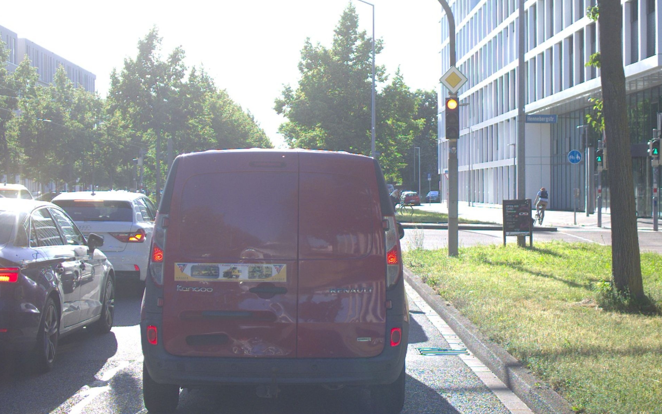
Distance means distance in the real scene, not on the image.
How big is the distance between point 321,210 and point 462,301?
25.4ft

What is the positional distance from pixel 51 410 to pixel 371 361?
2.28 metres

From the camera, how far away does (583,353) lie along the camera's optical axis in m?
9.97

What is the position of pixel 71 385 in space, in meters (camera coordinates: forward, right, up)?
(9.24, -2.01, -1.37)

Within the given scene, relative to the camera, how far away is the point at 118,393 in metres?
8.91

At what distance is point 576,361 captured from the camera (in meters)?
9.61

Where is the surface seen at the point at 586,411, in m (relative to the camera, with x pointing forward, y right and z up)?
(7.75, 1.66, -1.32)

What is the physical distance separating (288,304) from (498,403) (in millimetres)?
2085

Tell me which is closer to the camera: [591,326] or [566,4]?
[591,326]

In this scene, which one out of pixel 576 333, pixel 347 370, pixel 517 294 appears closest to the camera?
pixel 347 370

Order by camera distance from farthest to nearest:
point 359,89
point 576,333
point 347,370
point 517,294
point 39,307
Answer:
point 359,89 > point 517,294 > point 576,333 > point 39,307 > point 347,370

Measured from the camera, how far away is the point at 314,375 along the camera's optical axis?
7.40 metres

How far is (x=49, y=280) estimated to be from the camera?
946 cm

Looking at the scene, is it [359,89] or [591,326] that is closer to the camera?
[591,326]

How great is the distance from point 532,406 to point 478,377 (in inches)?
51.4

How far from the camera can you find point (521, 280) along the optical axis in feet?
58.8

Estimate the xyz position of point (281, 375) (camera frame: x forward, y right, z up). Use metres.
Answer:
(7.29, -0.30, -1.02)

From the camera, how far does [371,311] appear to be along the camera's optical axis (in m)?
7.52

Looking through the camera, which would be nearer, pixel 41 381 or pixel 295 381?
pixel 295 381

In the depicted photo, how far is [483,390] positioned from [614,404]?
1749 millimetres

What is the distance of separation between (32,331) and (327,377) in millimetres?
2878

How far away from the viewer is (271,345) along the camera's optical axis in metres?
7.51

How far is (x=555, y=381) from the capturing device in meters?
8.86
